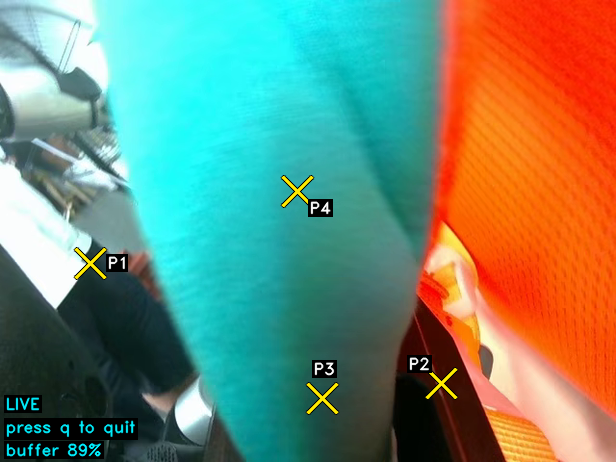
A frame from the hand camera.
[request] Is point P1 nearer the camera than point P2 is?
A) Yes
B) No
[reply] B
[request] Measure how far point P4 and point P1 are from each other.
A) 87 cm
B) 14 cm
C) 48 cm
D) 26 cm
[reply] A
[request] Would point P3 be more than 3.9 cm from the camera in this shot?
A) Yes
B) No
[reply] A
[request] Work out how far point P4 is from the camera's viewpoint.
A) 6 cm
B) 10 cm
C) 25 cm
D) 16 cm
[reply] A
